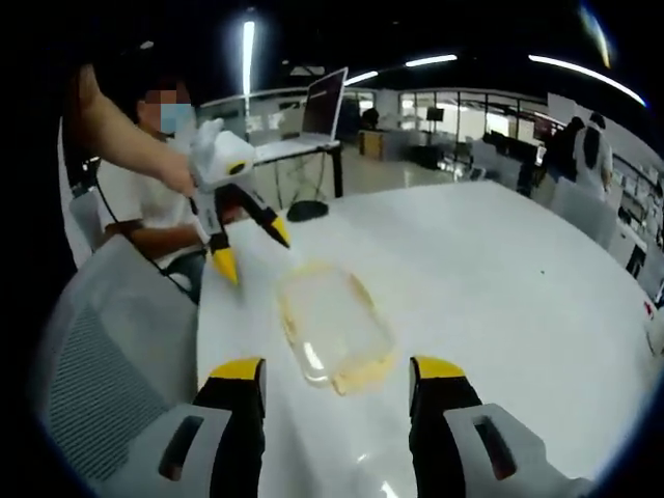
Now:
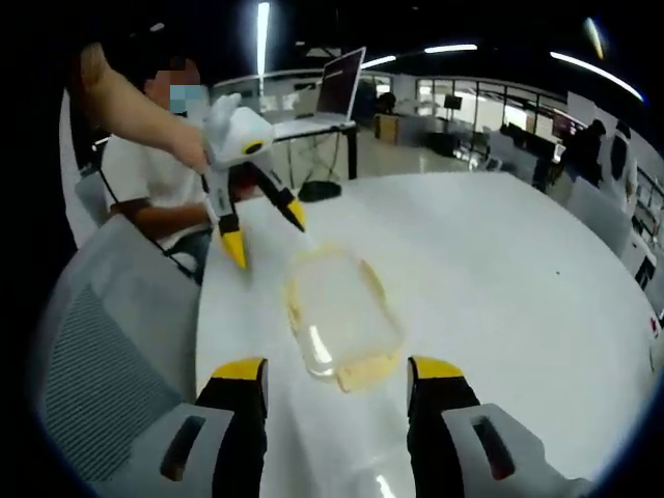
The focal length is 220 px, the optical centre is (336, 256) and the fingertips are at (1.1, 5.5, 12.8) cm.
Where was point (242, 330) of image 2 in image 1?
[238, 343]
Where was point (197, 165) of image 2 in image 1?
[185, 189]
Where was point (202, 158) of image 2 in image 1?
[189, 182]
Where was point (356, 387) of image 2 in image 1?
[351, 390]
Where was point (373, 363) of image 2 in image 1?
[366, 368]
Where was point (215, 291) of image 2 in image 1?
[211, 308]
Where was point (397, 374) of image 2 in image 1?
[391, 377]
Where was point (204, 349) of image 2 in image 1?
[203, 362]
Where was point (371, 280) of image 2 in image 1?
[361, 293]
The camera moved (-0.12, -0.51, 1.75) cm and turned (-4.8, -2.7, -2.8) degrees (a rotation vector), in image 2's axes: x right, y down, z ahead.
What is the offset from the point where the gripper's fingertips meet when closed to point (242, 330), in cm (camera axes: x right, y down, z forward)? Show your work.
Match in image 1: (238, 343)
Lens distortion: too large to triangulate
Estimated depth ≈ 22.9 cm
Right of the camera ≈ -10.9 cm
Down from the camera ≈ 8.6 cm
From the fingertips = (right, down, depth) - fingertips = (-10.9, 8.6, 22.9) - (1.1, 5.5, 12.8) = (-12.0, 3.1, 10.1) cm
Between the fingers? no
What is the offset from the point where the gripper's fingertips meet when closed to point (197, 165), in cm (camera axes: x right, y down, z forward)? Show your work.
Match in image 1: (185, 189)
Lens distortion: too large to triangulate
Estimated depth ≈ 21.8 cm
Right of the camera ≈ -17.3 cm
Down from the camera ≈ -11.3 cm
From the fingertips = (right, down, depth) - fingertips = (-17.3, -11.3, 21.8) - (1.1, 5.5, 12.8) = (-18.4, -16.8, 9.0) cm
Between the fingers? no
